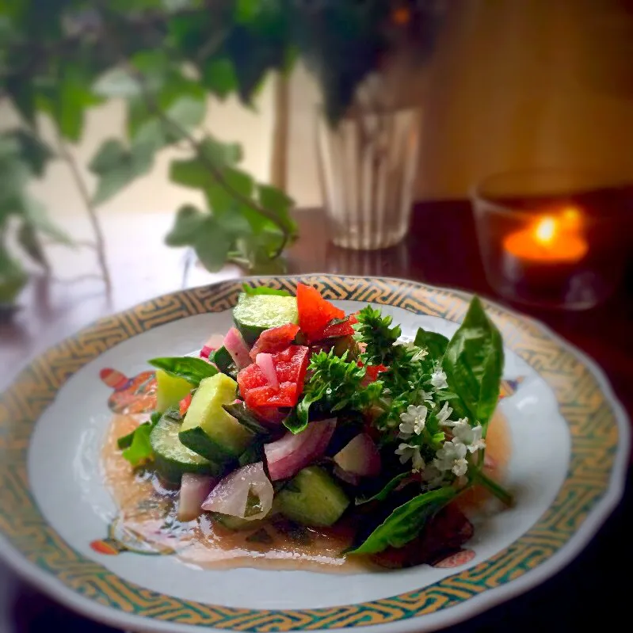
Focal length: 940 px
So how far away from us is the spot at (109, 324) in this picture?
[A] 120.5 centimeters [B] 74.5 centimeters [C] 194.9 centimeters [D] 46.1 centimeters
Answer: [D] 46.1 centimeters
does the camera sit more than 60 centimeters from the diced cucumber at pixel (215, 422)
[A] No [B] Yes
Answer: [A] No
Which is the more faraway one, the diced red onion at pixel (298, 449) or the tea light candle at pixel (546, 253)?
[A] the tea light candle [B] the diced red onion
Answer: [A] the tea light candle
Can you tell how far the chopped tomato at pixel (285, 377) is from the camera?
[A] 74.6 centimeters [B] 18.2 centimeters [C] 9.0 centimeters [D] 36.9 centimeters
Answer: [D] 36.9 centimeters
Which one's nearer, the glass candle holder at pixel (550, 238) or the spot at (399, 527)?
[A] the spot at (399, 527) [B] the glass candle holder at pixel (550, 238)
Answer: [A] the spot at (399, 527)
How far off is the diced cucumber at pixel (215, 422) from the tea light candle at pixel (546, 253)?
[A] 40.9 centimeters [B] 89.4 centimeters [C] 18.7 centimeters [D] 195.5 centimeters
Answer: [C] 18.7 centimeters
